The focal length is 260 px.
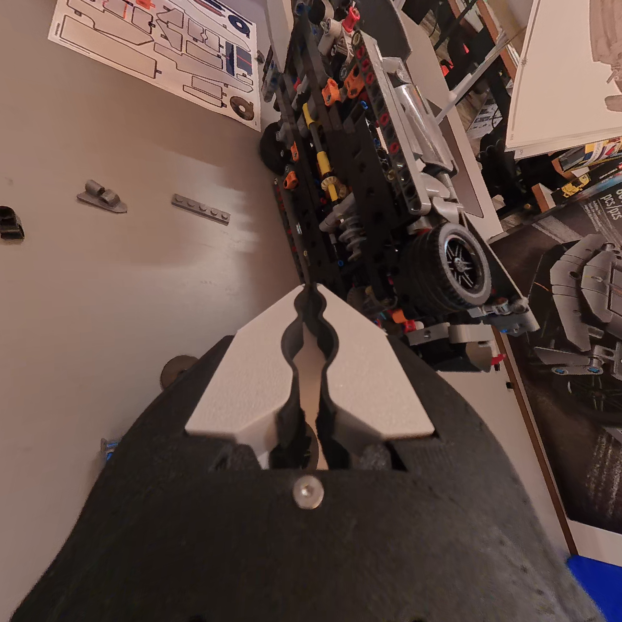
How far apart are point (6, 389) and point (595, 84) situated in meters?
0.493

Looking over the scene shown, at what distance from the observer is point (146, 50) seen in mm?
214

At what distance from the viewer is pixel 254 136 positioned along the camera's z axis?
0.815ft

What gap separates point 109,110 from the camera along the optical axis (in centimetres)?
18.4

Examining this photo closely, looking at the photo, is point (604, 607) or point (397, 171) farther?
point (604, 607)

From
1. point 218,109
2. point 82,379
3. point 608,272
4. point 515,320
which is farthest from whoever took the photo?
point 608,272

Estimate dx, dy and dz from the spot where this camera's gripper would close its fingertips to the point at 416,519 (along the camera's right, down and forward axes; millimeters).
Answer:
(18, 52, -107)

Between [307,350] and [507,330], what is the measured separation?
0.448ft

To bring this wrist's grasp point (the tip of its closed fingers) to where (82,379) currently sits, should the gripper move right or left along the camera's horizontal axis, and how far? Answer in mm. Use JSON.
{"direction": "left", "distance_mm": 119}

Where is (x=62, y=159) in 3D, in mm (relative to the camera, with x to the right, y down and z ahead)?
(-153, -93, 160)

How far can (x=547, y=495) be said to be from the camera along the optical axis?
32.1 cm

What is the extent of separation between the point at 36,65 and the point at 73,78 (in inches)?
0.69

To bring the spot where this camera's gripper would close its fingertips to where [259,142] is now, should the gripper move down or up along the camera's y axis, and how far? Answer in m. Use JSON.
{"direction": "up", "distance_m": 0.147}

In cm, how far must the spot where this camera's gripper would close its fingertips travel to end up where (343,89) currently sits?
12.5

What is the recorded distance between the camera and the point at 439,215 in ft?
0.453

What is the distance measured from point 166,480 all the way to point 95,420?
114 millimetres

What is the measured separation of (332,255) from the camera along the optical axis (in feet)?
0.612

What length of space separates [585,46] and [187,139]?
36.1 centimetres

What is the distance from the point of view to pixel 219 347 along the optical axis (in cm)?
8.9

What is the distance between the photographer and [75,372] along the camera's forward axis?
0.443ft

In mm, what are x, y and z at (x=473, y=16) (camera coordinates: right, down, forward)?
(1052, -1913, 1693)

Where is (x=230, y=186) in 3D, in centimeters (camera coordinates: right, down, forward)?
(-6.7, -10.4, 21.8)

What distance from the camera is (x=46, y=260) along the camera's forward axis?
0.142 meters

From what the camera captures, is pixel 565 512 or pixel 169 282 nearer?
pixel 169 282

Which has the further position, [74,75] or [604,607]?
[604,607]

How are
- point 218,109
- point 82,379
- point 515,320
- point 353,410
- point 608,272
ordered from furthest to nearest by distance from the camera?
1. point 608,272
2. point 218,109
3. point 515,320
4. point 82,379
5. point 353,410

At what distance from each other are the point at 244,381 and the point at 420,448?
0.161 feet
